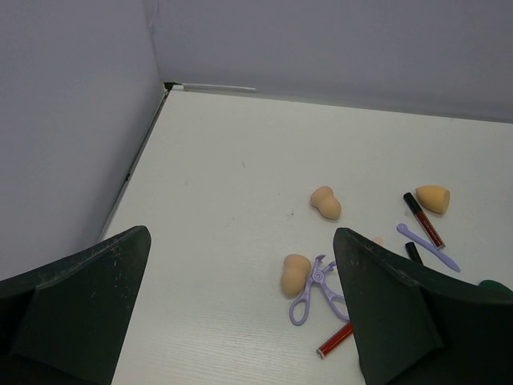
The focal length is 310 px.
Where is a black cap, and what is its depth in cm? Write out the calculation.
Location: (410, 200)
Endpoints: (405, 193), (418, 212)
Size in the image = √((418 − 405)² + (212 − 193)²) = 23 px
Physical size ≈ 3.6 cm
Depth = focal length × physical size ÷ size in the image = 310 × 3.6 ÷ 23 = 48.5 cm
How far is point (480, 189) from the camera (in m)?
0.531
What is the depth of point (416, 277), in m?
0.085
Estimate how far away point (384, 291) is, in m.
0.094
